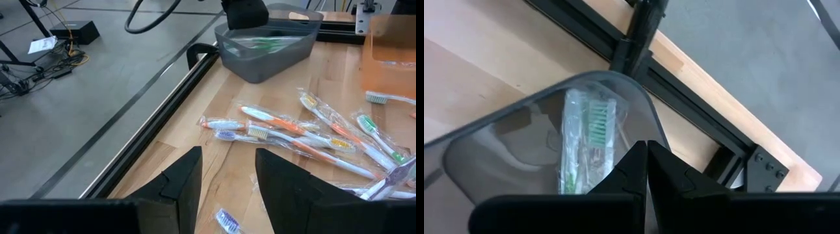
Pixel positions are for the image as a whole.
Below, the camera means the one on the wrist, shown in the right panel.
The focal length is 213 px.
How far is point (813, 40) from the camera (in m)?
1.355
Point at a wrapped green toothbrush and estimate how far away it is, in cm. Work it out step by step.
Location: (585, 140)
Edge pixels: (562, 140), (613, 144)
Apparent span = √((613 − 562)² + (144 − 140)²) = 51 px
Actual span ≈ 4.0 cm
Distance = focal length × actual span / apparent span = 213 × 4.0 / 51 = 16.7 cm
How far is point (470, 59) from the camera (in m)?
0.134
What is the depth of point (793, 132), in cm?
148.0
